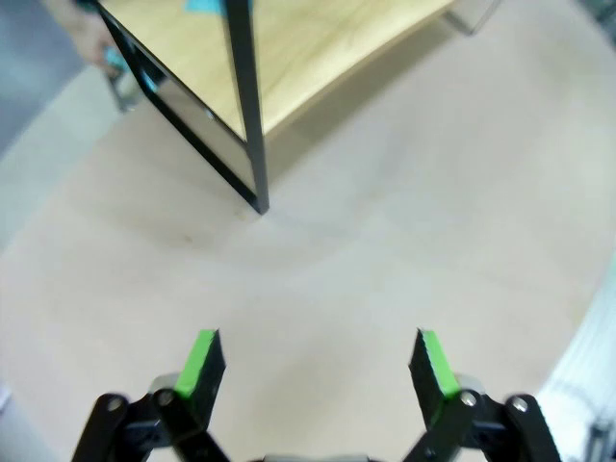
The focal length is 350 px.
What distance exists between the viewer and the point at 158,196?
0.341 m

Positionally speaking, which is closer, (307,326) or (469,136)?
(307,326)

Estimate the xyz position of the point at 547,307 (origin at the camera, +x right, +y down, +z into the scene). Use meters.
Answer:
(0.296, 0.088, 0.365)

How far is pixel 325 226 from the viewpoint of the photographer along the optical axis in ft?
1.157

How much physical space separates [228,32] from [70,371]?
14.93 inches

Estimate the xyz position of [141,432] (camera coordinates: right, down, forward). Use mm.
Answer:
(-50, 57, 83)

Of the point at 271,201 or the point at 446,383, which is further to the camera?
the point at 271,201

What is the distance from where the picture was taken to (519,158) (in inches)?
15.42

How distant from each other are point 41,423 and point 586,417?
36.79 inches

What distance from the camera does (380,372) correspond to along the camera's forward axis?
1.099 ft

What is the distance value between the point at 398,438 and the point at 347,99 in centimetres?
38.1

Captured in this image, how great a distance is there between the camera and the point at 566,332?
363mm

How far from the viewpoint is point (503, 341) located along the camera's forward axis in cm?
35.3

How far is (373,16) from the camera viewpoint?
0.696ft

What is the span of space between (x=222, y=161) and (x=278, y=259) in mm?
119

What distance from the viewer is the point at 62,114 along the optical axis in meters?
1.048

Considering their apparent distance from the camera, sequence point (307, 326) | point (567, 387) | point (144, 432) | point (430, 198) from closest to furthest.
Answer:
1. point (144, 432)
2. point (307, 326)
3. point (430, 198)
4. point (567, 387)

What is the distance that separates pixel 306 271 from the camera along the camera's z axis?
0.344m

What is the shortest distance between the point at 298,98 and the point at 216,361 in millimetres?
151

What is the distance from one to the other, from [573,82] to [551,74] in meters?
0.059

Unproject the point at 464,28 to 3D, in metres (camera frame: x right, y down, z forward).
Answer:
(0.225, -0.310, 0.419)

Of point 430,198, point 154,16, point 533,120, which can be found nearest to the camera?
point 154,16

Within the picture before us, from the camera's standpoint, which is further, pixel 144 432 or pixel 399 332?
pixel 399 332
